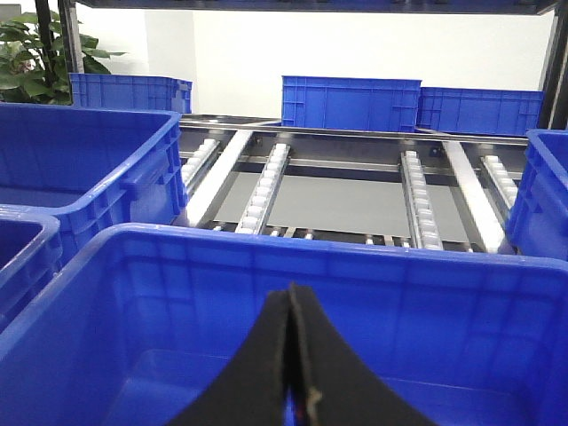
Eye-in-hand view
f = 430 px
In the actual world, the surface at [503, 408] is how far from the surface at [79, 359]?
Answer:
approximately 37.9 centimeters
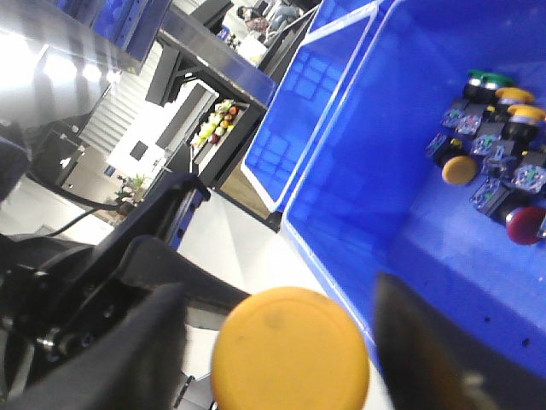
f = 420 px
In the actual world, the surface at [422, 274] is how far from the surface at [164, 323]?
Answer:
approximately 46.4 centimeters
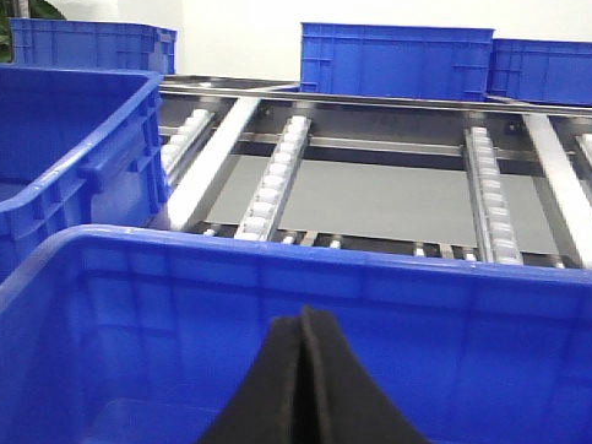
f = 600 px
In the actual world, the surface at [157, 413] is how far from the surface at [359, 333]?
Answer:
approximately 17.6 centimeters
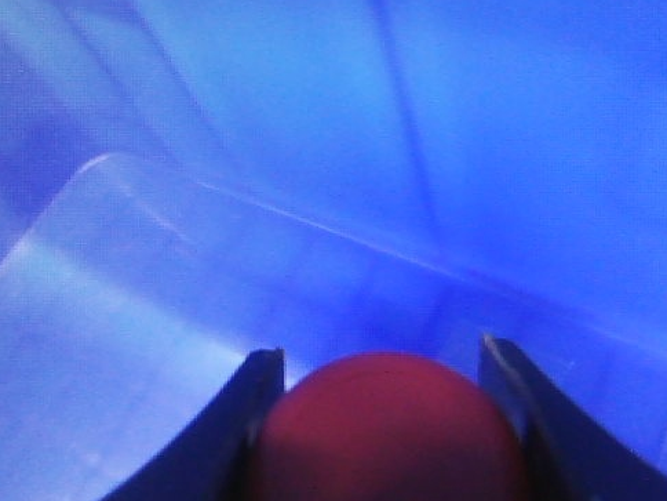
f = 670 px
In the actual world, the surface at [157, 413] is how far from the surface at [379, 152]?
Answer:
approximately 9.1 centimeters
